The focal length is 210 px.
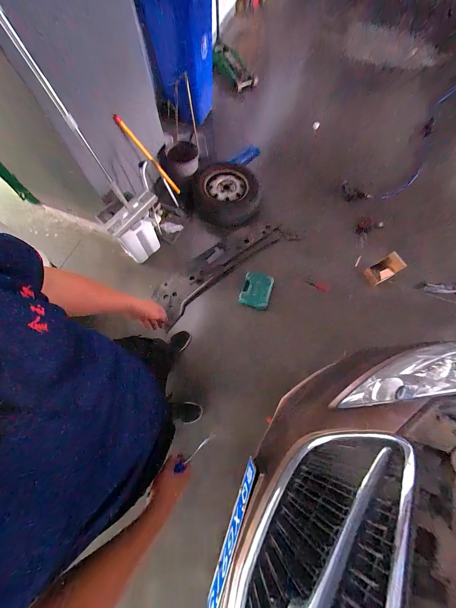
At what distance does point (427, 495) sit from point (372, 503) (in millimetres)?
139

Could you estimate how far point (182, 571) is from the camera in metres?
1.125

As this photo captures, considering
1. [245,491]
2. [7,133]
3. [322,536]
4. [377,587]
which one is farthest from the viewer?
[7,133]

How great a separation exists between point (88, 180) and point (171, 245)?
2.165ft

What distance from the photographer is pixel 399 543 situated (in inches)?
15.47

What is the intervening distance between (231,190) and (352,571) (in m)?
1.976

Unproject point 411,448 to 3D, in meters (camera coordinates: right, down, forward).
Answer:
(0.406, 0.319, 0.469)

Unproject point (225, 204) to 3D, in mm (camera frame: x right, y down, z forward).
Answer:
(-20, -815, 1731)

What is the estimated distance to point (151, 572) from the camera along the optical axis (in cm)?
113.1

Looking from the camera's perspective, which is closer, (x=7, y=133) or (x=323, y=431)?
(x=323, y=431)

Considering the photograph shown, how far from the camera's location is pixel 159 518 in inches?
49.08

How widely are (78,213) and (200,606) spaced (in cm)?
245.8

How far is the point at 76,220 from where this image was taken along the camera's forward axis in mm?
1712

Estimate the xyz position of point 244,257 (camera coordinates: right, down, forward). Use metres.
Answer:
(0.130, -0.378, 1.712)

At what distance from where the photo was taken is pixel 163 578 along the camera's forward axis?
111.2cm

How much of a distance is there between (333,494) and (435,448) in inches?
10.23

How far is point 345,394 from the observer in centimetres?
69.9

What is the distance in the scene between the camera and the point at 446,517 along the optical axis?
444mm

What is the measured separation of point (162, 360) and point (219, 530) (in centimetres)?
103.5

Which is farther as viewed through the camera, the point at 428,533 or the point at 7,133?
the point at 7,133

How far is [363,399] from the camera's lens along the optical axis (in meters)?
0.645

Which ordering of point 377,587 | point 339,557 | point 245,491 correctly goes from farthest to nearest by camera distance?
point 245,491 → point 339,557 → point 377,587

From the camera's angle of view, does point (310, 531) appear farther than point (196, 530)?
No
